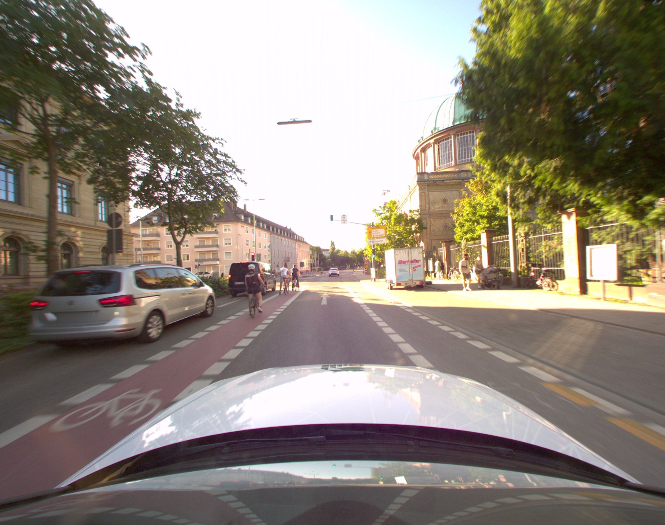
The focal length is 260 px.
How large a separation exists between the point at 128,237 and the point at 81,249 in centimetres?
530

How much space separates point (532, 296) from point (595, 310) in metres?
2.89

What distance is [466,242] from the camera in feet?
59.2

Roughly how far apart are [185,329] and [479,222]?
19.9 metres

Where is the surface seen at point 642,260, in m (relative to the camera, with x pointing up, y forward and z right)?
(0.07, 8.68, 10.67)

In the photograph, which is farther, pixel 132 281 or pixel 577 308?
pixel 577 308

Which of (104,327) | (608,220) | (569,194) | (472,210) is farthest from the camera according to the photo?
(472,210)

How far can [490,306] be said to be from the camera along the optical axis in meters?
8.97

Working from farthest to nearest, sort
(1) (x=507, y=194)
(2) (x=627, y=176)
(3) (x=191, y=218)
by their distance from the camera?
(3) (x=191, y=218), (1) (x=507, y=194), (2) (x=627, y=176)

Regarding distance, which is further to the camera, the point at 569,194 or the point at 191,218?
the point at 191,218

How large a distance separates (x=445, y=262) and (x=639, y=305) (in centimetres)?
1394

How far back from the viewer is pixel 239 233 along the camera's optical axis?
52119 millimetres

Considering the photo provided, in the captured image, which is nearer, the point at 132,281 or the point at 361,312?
the point at 132,281

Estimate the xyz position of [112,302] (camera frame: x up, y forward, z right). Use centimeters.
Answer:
(-75, 506, -417)

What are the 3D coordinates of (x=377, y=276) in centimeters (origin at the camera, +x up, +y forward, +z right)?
(-131, 2473, 436)

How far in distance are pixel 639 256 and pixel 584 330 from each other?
19.8ft

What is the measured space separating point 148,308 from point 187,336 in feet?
3.66

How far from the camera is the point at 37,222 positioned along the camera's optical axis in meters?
18.4

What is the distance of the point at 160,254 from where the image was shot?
53.1m

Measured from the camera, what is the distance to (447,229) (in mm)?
26343

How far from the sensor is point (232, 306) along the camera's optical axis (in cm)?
1120

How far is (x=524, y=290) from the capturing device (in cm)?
1157

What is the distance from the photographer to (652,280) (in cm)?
729
